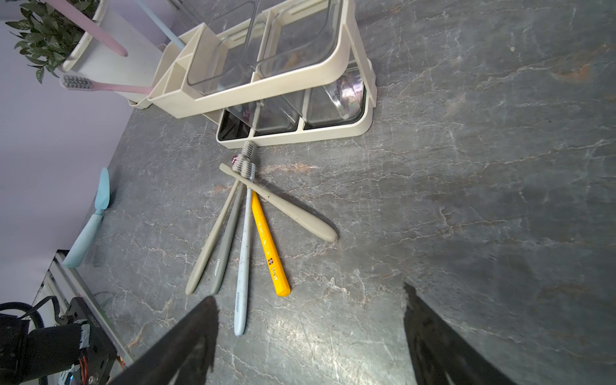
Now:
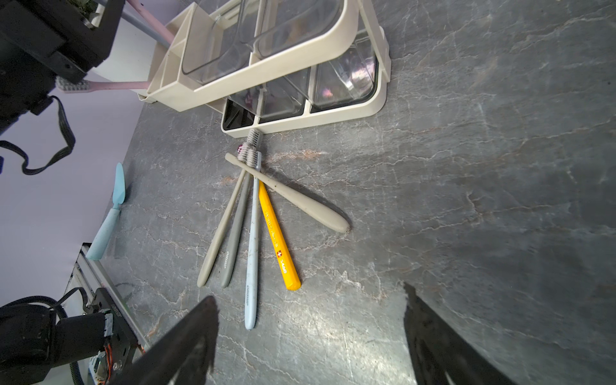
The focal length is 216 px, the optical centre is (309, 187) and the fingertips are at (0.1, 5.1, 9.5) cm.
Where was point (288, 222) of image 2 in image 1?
[279, 231]
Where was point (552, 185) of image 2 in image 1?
[507, 203]
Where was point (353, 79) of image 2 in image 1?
[343, 102]
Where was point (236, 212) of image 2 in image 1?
[228, 220]
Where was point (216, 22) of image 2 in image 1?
[222, 42]
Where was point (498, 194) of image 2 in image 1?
[465, 210]
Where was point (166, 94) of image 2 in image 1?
[167, 100]
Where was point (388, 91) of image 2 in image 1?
[374, 115]
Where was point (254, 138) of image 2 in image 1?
[248, 150]
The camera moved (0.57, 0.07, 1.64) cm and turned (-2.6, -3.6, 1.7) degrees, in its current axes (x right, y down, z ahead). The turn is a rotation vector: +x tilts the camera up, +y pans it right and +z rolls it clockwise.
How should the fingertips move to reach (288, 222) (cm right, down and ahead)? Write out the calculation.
Same point in image 1: (279, 231)
Lens distortion: small
Corrected for the turn = (279, 231) rotated by (2.6, 3.6, -1.7) degrees = (294, 221)
Disparity in x = 294 − 288 = 6 px, too small to triangulate
Depth by eye ≈ 23.5 cm
Right of the camera ≈ -2.3 cm
Down from the camera ≈ 3.6 cm
Offset = (right, down, depth) − fingertips = (-2.3, 3.6, 23.5) − (0.1, 5.1, 9.5) = (-2.4, -1.5, 14.0) cm
If I closed now, would that point be between the fingertips? no
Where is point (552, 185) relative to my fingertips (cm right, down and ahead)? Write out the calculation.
Same point in image 1: (507, 203)
Lens distortion: small, but non-square pixels can throw off triangulation
Depth by eye ≈ 13.5 cm
Right of the camera = (x − centre x) × depth / focal length = (552 − 309) × 13.5 / 216 = 15.2 cm
Down from the camera = (y − centre y) × depth / focal length = (185 − 187) × 13.5 / 216 = -0.1 cm
Offset = (right, down, depth) − fingertips = (15.2, -0.1, 13.5) − (0.1, 5.1, 9.5) = (15.1, -5.2, 4.0) cm
If I closed now, would that point be between the fingertips? no
